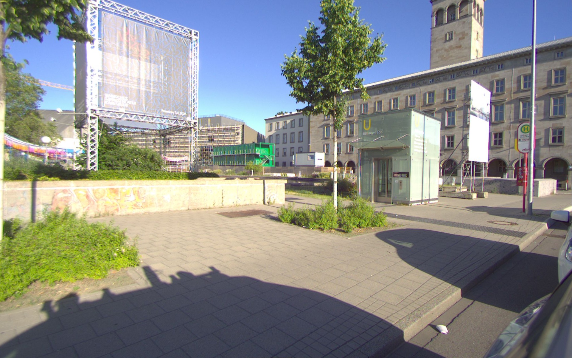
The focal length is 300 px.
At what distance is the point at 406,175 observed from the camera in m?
13.4

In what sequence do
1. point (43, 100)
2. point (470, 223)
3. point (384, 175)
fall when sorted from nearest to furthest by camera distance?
point (470, 223), point (384, 175), point (43, 100)

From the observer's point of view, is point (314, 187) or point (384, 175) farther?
point (314, 187)

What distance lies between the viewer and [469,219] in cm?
915

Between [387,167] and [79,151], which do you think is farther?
[79,151]

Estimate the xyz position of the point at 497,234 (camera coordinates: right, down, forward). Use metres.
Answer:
(5.21, 1.37, 7.15)

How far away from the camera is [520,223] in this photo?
347 inches

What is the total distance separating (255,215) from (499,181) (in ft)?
81.0

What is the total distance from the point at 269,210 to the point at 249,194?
175 centimetres

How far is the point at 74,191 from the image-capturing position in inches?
293

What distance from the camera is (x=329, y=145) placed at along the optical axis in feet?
241

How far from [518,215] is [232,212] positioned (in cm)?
969

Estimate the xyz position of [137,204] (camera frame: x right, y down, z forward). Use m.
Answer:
(-4.13, 0.79, 8.47)

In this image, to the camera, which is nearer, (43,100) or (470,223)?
(470,223)

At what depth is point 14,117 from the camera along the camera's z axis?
186 feet

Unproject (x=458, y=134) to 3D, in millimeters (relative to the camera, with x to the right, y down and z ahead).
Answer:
(31157, -7001, 52130)

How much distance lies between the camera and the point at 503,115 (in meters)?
52.1

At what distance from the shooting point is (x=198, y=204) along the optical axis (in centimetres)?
967

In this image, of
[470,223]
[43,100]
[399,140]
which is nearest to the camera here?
[470,223]

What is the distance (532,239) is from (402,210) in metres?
4.24

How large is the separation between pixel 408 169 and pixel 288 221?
7.94 metres

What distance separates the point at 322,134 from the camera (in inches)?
2969

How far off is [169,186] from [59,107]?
333 inches
